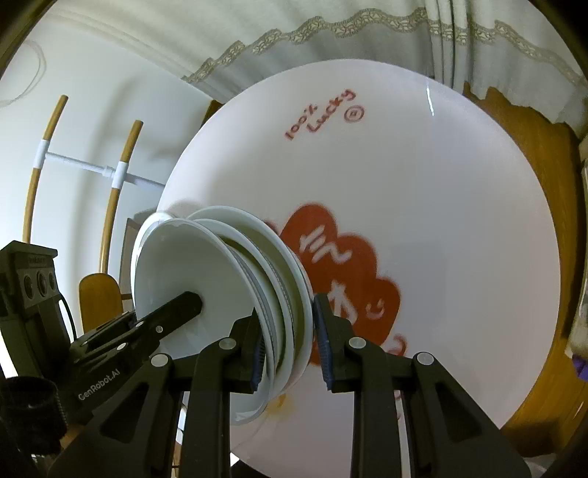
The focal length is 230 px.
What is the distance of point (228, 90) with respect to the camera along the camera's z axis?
1.078 metres

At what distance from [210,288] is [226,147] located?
0.687 ft

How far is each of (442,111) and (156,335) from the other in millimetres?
297

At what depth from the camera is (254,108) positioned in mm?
262

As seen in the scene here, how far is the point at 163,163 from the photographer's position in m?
1.222

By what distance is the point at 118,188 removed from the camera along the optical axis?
76.4 cm

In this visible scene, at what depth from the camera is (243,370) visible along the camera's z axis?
0.067 m

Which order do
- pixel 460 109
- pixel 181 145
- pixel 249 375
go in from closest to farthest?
pixel 249 375 → pixel 460 109 → pixel 181 145

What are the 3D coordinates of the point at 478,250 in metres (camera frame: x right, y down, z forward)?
(0.146, 0.006, 0.129)

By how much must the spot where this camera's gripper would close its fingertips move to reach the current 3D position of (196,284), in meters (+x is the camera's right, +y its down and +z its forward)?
(-0.065, -0.008, 0.015)

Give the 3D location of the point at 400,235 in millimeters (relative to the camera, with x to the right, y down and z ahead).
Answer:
(88, -5, 164)

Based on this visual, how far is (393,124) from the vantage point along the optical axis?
0.564ft

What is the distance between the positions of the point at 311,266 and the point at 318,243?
2.1 cm

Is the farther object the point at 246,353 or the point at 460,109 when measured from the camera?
the point at 460,109

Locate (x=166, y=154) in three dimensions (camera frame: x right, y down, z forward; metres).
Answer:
(-0.777, -0.557, 1.214)

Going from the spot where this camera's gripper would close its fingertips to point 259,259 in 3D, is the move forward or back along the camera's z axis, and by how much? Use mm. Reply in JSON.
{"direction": "back", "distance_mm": 30}

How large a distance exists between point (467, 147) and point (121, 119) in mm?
1441

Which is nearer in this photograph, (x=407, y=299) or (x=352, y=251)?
(x=407, y=299)

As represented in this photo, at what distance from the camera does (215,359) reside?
66 mm

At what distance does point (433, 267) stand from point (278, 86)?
273mm

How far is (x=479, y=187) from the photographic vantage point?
132mm

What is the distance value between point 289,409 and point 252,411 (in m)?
0.135

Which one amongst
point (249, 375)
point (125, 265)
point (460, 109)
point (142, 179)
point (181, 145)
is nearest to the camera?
point (249, 375)

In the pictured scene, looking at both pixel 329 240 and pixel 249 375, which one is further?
pixel 329 240

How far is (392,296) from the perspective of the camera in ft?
0.530

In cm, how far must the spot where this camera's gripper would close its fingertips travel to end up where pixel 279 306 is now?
2.9

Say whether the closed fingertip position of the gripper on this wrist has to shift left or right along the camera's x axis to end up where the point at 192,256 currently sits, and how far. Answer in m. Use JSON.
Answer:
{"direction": "left", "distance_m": 0.062}
